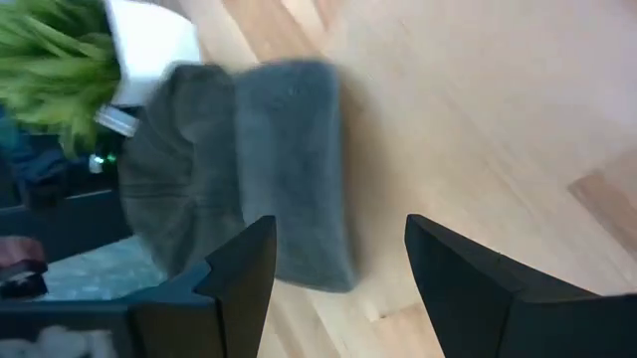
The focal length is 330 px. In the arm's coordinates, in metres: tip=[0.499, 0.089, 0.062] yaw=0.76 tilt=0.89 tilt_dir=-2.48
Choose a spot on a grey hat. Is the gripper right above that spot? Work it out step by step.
Grey hat: at (253, 189)
Going straight down, the gripper lands at: (443, 197)
Error right in the picture: about -0.097 m
Error up in the picture: about -0.012 m (measured in the arm's xy plane; from this camera angle, the point appears above the landing spot)
Picture right, in the arm's axes = (cos(yaw), sin(yaw)) = (cos(0.76), sin(0.76)) = (0.725, 0.689)
Picture up, in the arm's axes = (-sin(yaw), cos(yaw)) = (-0.689, 0.725)
Move = error right * picture right + error up * picture up = -0.097 * (0.725, 0.689) + (-0.012) * (-0.689, 0.725) = (-0.062, -0.076) m
Target = tip + move = (0.499, 0.089) + (-0.062, -0.076) = (0.437, 0.013) m
Distance to move = sqrt((-0.062)^2 + (-0.076)^2) = 0.098 m
Lined up (within 0.02 m)? 0.098 >= 0.02, so no
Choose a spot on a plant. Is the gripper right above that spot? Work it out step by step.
Plant: at (50, 60)
Going straight down, the gripper lands at: (443, 197)
Error right in the picture: about -0.222 m
Error up in the picture: about 0.065 m
Picture right, in the arm's axes = (cos(yaw), sin(yaw)) = (cos(0.76), sin(0.76)) = (0.725, 0.689)
Picture up, in the arm's axes = (-sin(yaw), cos(yaw)) = (-0.689, 0.725)
Move = error right * picture right + error up * picture up = -0.222 * (0.725, 0.689) + 0.065 * (-0.689, 0.725) = (-0.206, -0.106) m
Target = tip + move = (0.499, 0.089) + (-0.206, -0.106) = (0.293, -0.017) m
Distance to move = sqrt((-0.206)^2 + (-0.106)^2) = 0.232 m
Lined up (within 0.02 m)? 0.232 >= 0.02, so no
